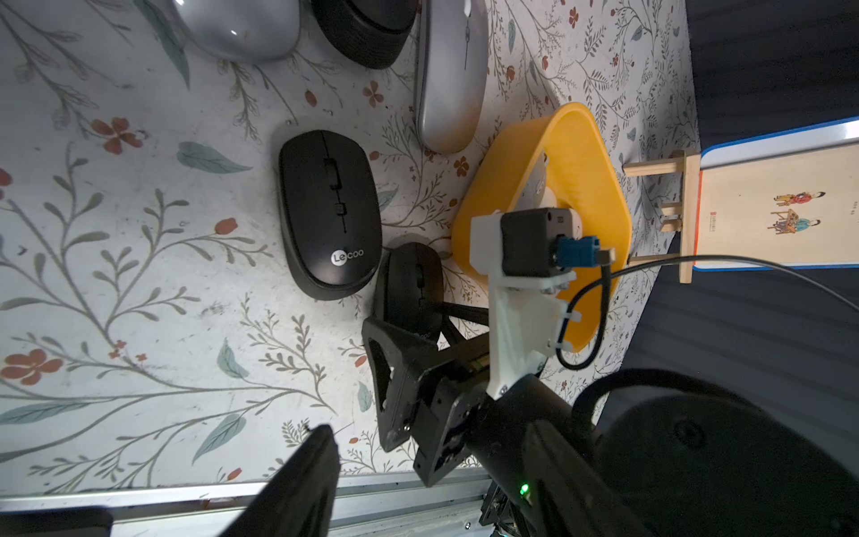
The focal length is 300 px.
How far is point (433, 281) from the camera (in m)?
0.24
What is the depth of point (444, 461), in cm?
16.1
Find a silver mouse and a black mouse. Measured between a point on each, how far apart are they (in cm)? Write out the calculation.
Silver mouse: pixel (454, 21), depth ≈ 19.5 cm
Black mouse: pixel (329, 202), depth ≈ 17.1 cm
Difference in the image plane ≈ 13.7 cm
Depth difference = 19.5 - 17.1 = 2.4 cm
Distance = √(difference in the image plane² + depth difference²) = √(13.7² + 2.4²) = 13.9 cm
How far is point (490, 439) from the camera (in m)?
0.16
